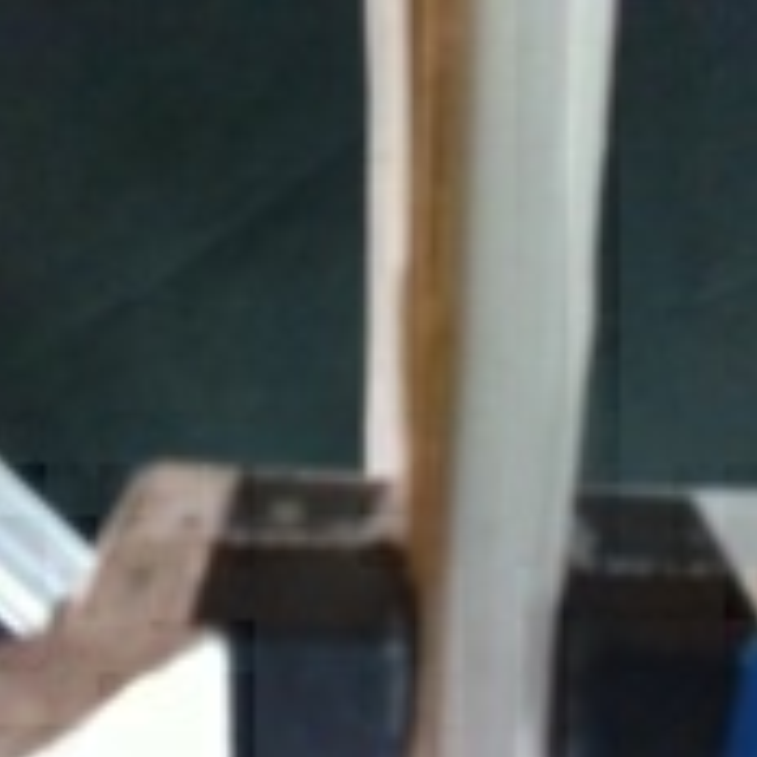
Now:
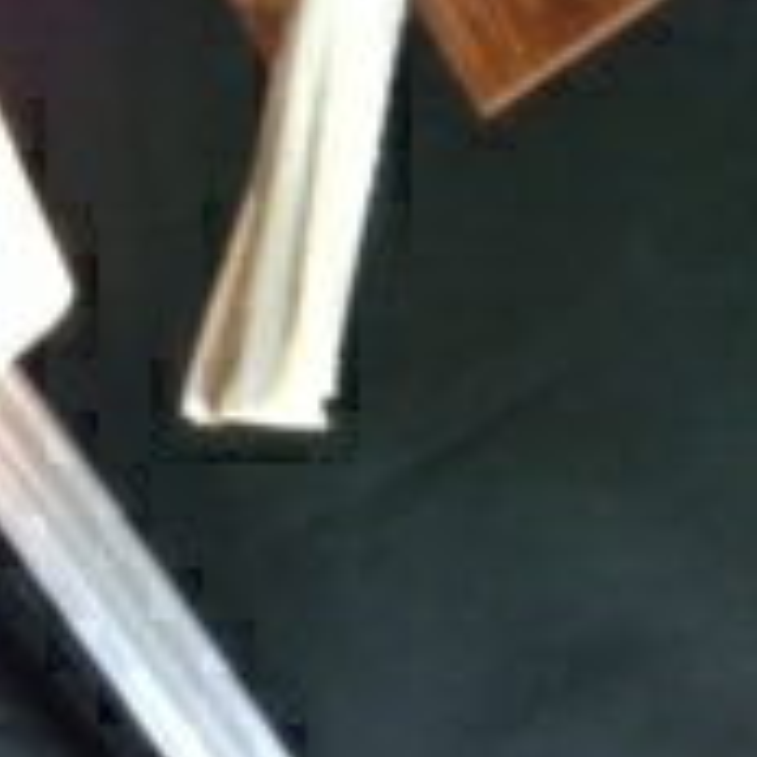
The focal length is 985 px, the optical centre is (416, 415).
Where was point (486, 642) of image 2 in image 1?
[314, 424]
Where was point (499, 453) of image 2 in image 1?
[309, 223]
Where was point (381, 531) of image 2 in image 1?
[187, 321]
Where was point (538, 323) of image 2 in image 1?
[339, 66]
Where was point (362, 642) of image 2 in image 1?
[181, 439]
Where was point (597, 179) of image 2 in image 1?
out of view
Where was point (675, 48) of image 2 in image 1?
out of view
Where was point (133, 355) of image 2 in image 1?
out of view
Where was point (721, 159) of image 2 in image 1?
out of view
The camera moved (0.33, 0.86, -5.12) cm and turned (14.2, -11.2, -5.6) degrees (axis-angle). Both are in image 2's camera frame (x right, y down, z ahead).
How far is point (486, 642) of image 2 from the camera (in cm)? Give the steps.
Same point in image 1: (314, 424)
Lens distortion: small
Without the rotation = (314, 424) rotated by (-14.2, 11.2, 5.6) degrees = (495, 673)
Disparity in y = 673 - 642 = 31 px
Pixels from centre = 673 - 415 = 258 px
Depth = (focal length × move down - pixels from centre × move ahead) / disparity = (985 × 0.86 - 258 × (-5.12)) / 31 = (847.1 - (-1320.96)) / 31 = 2168.06 / 31 = 69.9 cm
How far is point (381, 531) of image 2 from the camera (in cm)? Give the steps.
Same point in image 1: (187, 321)
Lens distortion: small
Without the rotation = (187, 321) rotated by (-14.2, 11.2, 5.6) degrees = (382, 554)
Disparity in y = 554 - 531 = 23 px
Pixels from centre = 554 - 415 = 139 px
Depth = (focal length × move down - pixels from centre × move ahead) / disparity = (985 × 0.86 - 139 × (-5.12)) / 23 = (847.1 - (-711.68)) / 23 = 1558.78 / 23 = 67.8 cm
